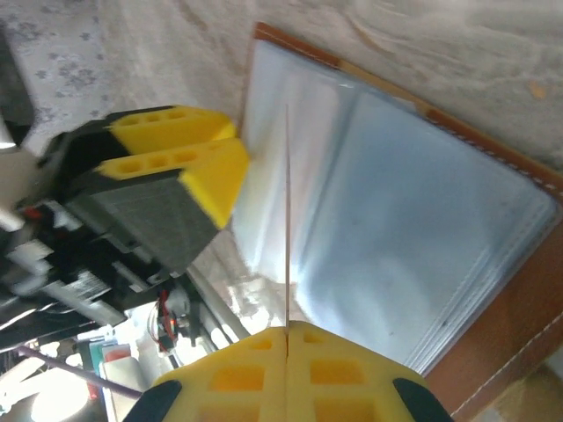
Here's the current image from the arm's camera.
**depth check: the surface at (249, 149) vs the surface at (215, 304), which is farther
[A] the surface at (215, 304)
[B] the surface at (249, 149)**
A

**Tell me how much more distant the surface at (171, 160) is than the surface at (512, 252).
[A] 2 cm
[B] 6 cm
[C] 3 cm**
B

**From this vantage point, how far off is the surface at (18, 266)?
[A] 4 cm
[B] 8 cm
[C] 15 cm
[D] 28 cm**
C

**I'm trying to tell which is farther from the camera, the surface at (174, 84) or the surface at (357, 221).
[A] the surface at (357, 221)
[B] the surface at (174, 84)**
B

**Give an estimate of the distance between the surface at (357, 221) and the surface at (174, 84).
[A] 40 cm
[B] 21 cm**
B

